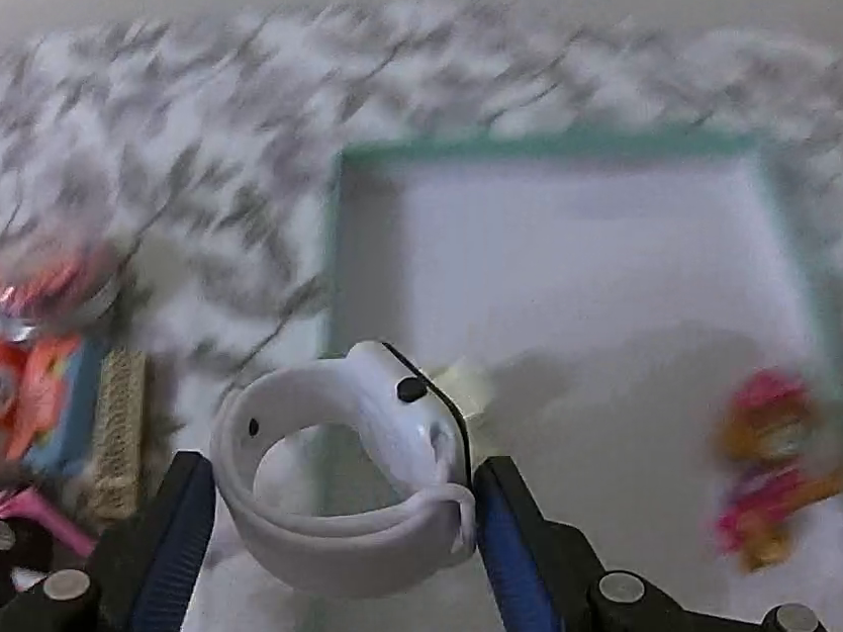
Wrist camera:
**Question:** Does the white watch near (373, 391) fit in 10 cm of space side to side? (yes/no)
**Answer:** Yes.

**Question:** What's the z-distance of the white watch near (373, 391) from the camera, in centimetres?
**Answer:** 12.8 cm.

